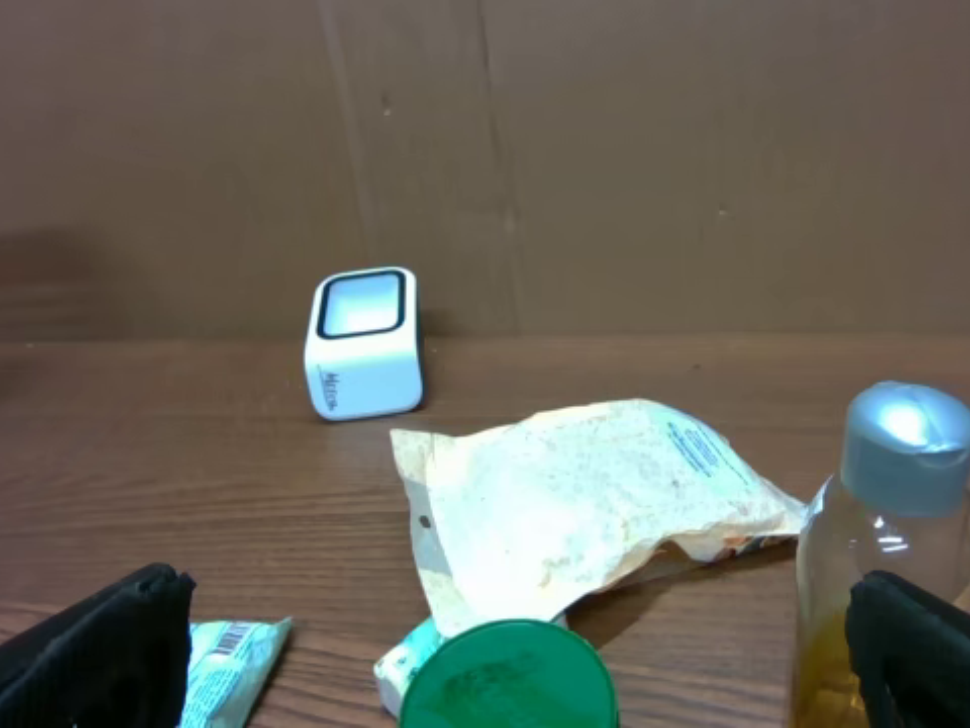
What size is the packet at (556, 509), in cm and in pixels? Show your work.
True size ≈ 18.9 cm
Opposite edges: (413, 536), (755, 473)
Apparent size = √((755 − 413)² + (536 − 473)²) = 348 px
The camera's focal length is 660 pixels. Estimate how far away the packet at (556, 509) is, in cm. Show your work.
Distance from the camera = focal length × true size ÷ apparent size = 660 × 18.9 ÷ 348 = 35.8 cm
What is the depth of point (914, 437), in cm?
16.3
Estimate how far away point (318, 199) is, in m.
0.641
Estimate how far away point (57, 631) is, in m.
0.070
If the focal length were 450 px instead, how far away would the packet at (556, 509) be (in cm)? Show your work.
Distance from the camera = focal length × true size ÷ apparent size = 450 × 18.9 ÷ 348 = 24.4 cm
